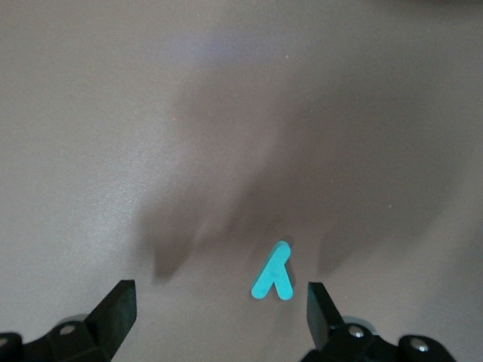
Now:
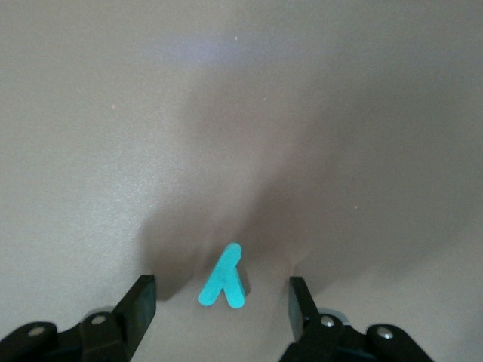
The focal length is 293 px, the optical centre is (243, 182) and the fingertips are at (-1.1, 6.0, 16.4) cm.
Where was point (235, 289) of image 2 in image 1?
[285, 283]
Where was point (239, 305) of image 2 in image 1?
[288, 297]
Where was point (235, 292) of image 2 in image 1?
[285, 286]
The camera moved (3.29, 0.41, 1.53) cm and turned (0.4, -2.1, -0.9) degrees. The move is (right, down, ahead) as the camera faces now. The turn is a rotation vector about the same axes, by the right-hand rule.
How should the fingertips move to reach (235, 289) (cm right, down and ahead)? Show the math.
Same point in image 1: (285, 283)
Lens distortion: small
Without the rotation = (285, 283) rotated by (-0.4, 2.1, 0.9) degrees = (295, 287)
Parallax in x = 295 − 235 = 60 px
Pixels from centre = 295 − 243 = 52 px
Depth = (focal length × move right − pixels from centre × move ahead) / parallax = (293 × 3.29 − 52 × 1.53) / 60 = (963.97 − 79.56) / 60 = 884.41 / 60 = 14.7 cm
Right of the camera = (x − centre x) × depth / focal length = (235 − 243) × 14.7 / 293 = -0.4 cm
Down from the camera = (y − centre y) × depth / focal length = (289 − 182) × 14.7 / 293 = 5.4 cm
Offset = (right, down, depth) − fingertips = (-0.4, 5.4, 14.7) − (-1.1, 6.0, 16.4) = (0.7, -0.6, -1.7) cm
Between the fingers? yes
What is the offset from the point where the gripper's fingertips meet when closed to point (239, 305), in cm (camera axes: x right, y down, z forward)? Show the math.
Same point in image 1: (288, 297)
Lens distortion: small
Without the rotation = (288, 297) rotated by (-0.4, 2.1, 0.9) degrees = (297, 301)
Parallax in x = 297 − 239 = 58 px
Pixels from centre = 297 − 243 = 54 px
Depth = (focal length × move right − pixels from centre × move ahead) / parallax = (293 × 3.29 − 54 × 1.53) / 58 = (963.97 − 82.62) / 58 = 881.35 / 58 = 15.2 cm
Right of the camera = (x − centre x) × depth / focal length = (239 − 243) × 15.2 / 293 = -0.2 cm
Down from the camera = (y − centre y) × depth / focal length = (305 − 182) × 15.2 / 293 = 6.4 cm
Offset = (right, down, depth) − fingertips = (-0.2, 6.4, 15.2) − (-1.1, 6.0, 16.4) = (0.9, 0.4, -1.2) cm
Between the fingers? yes
